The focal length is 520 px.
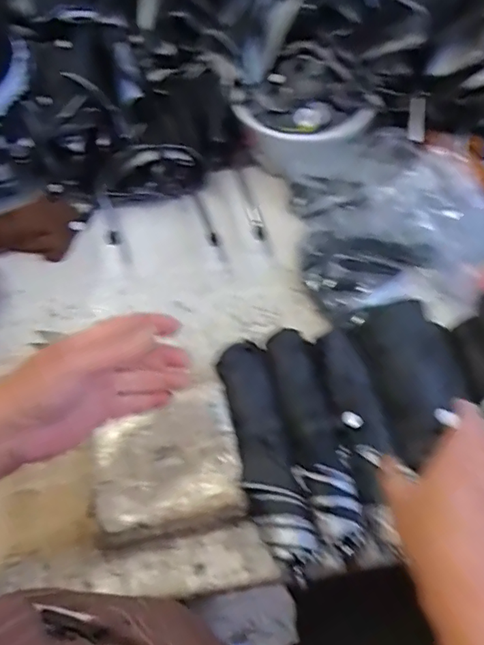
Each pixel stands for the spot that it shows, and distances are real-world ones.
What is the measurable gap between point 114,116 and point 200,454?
44.4 cm

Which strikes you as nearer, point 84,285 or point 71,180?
point 84,285

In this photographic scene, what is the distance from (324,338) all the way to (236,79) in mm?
362

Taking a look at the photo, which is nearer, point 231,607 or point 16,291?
point 16,291

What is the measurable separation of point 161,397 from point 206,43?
0.505m

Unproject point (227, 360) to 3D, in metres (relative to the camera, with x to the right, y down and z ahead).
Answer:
(-0.015, 0.038, 0.520)

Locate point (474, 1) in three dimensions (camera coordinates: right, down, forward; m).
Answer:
(0.262, -0.363, 0.584)

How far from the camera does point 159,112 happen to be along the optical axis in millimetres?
689

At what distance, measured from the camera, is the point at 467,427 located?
0.349m

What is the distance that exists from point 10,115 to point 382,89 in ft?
1.509

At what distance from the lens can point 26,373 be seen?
333mm

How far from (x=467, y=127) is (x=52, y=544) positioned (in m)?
0.665

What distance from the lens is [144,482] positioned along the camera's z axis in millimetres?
458

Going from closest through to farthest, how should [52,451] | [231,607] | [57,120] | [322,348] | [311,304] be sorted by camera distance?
[52,451]
[322,348]
[311,304]
[57,120]
[231,607]

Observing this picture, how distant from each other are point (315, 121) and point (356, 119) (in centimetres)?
5.1

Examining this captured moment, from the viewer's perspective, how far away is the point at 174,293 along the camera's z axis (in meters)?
0.634

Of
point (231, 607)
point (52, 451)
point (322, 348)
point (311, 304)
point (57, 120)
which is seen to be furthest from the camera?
point (231, 607)

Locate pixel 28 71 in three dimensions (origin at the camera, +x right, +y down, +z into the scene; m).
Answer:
(-0.271, -0.319, 0.657)

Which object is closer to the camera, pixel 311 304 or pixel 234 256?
pixel 311 304

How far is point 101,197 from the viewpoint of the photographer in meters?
0.686

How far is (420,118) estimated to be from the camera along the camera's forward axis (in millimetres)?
633

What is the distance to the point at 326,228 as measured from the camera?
651mm

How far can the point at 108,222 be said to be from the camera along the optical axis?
679mm
